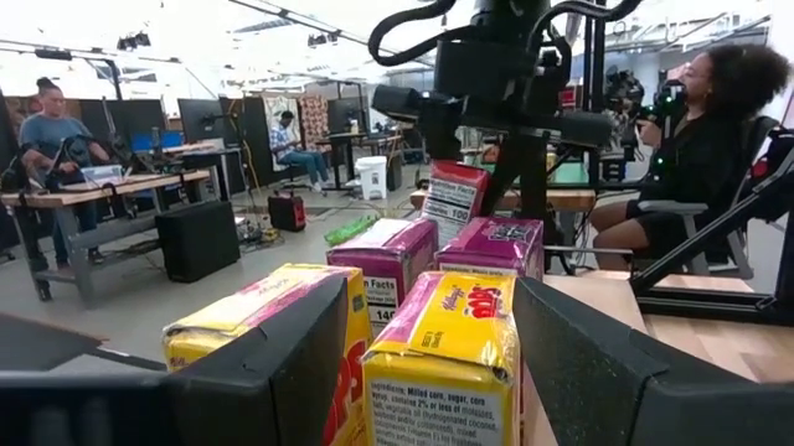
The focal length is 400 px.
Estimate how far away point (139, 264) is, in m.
4.019
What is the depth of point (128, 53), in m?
4.687
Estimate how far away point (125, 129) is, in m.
4.147
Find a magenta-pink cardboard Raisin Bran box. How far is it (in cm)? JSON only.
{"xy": [392, 252], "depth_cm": 23.1}
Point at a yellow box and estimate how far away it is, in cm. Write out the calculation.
Location: (442, 385)
Endpoints: (364, 359), (517, 359)
Apparent span = 517 - 364 = 153 px
Physical span: about 4.4 cm
Depth = focal length * physical span / apparent span = 400 * 4.4 / 153 = 11.5 cm
